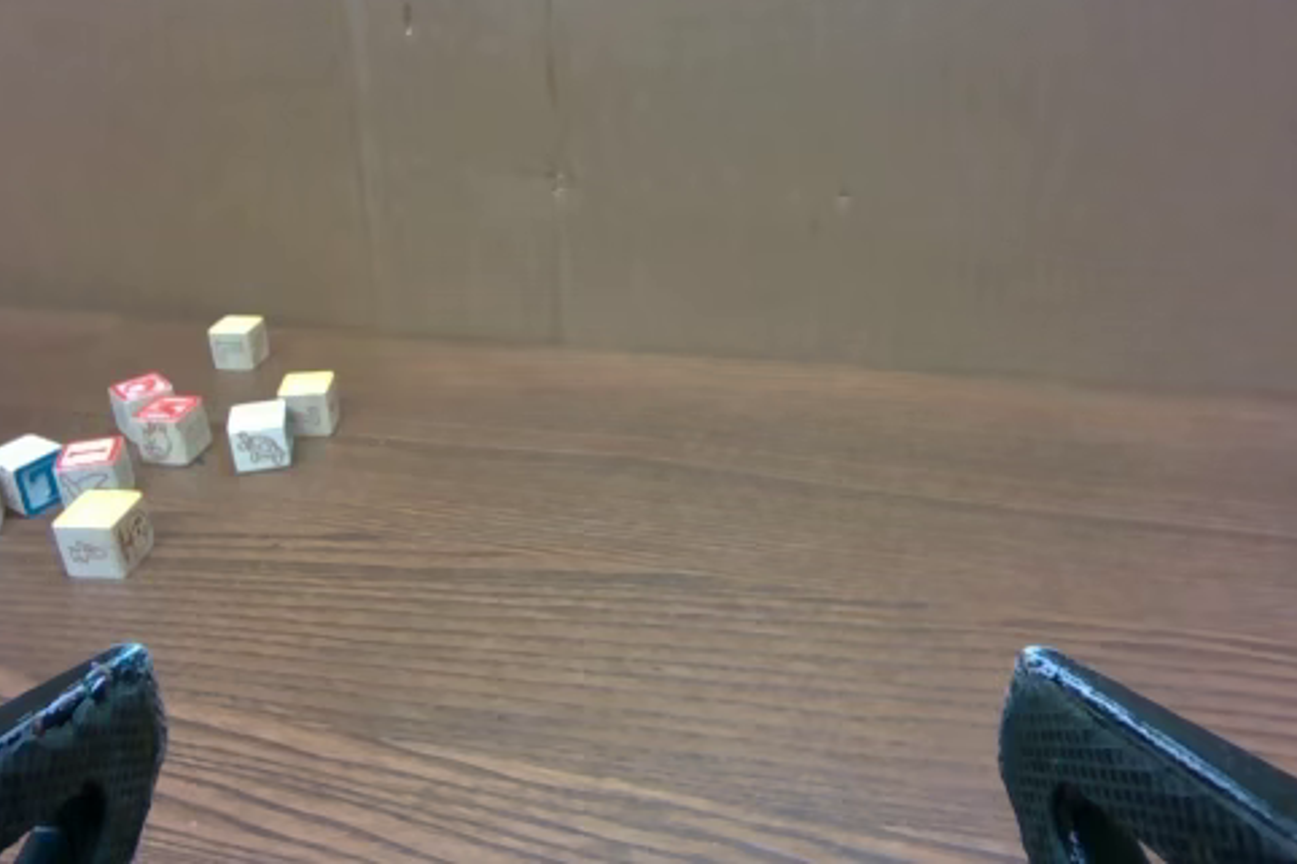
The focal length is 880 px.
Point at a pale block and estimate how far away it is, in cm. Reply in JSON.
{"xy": [103, 528], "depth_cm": 40.0}
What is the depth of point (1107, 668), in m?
0.345
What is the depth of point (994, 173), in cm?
53.4
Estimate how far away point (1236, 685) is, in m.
0.335
